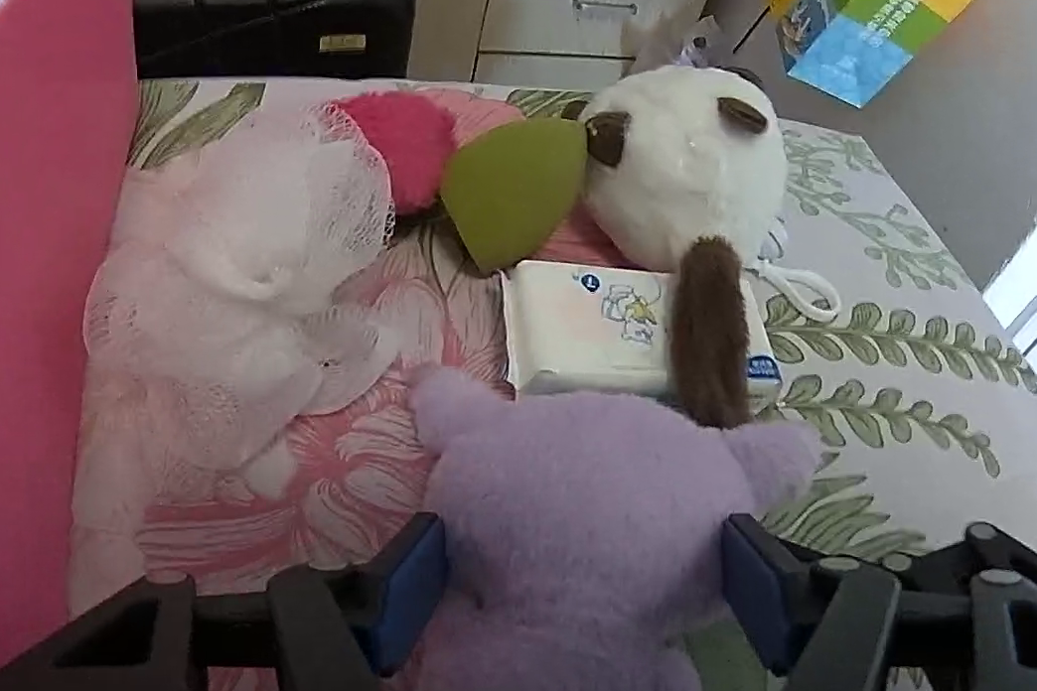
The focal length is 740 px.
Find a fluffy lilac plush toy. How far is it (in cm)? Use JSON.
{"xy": [581, 510], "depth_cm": 13.5}
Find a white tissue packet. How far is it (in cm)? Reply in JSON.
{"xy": [581, 327], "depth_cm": 21.0}
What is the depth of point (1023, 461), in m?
0.261
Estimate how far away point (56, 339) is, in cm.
14.8
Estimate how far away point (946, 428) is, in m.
0.258
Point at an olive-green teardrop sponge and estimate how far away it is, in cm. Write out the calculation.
Position in the image: (510, 188)
Endpoints: (494, 129), (550, 235)
Size in pixels = sqrt((550 - 494)^2 + (235 - 129)^2) = 120 px
True size ≈ 3.7 cm
Depth = focal length * true size / size in pixels = 740 * 3.7 / 120 = 22.8 cm
